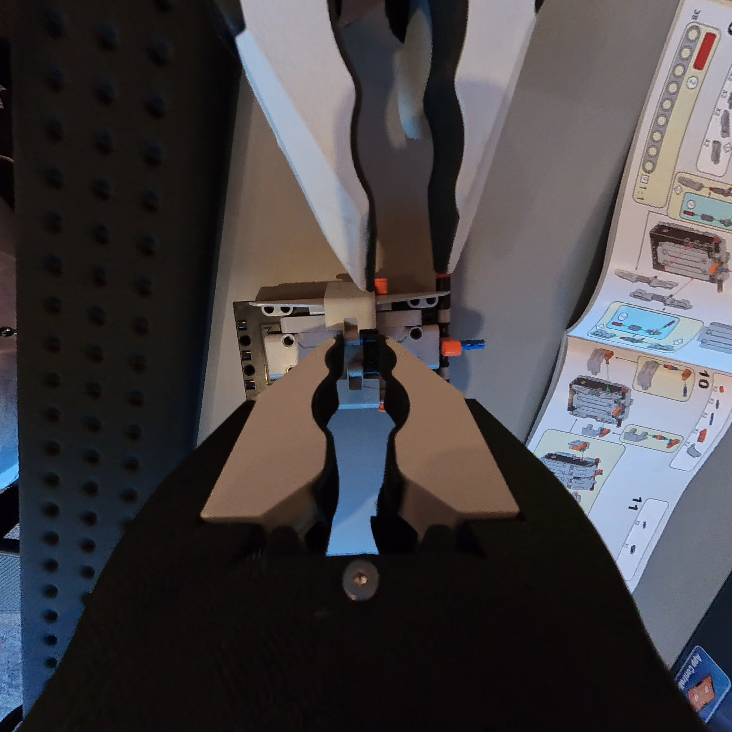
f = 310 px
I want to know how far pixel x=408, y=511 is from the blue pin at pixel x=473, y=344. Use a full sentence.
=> Measured point to point, pixel x=408, y=511 and the blue pin at pixel x=473, y=344 are 4.3 inches apart.
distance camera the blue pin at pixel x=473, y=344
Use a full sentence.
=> Seen from the camera, the blue pin at pixel x=473, y=344 lies at a depth of 6.3 inches.
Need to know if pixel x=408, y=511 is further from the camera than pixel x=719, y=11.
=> no
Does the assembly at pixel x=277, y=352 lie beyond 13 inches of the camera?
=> no
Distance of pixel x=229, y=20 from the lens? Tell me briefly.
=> In camera coordinates, pixel x=229, y=20 has a depth of 2.5 inches.
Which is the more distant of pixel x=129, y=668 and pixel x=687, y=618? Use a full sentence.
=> Checking pixel x=129, y=668 against pixel x=687, y=618, the farther from the camera turns out to be pixel x=687, y=618.
